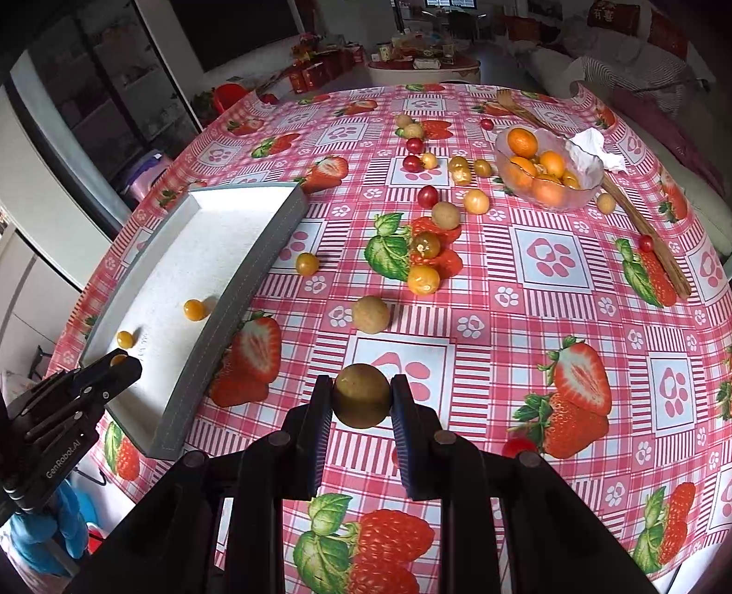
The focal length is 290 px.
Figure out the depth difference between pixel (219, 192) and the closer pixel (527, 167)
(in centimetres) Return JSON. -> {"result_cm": 9.2}
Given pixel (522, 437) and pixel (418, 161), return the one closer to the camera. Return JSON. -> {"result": "pixel (522, 437)"}
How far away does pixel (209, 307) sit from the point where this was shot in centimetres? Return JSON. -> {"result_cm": 24.7}
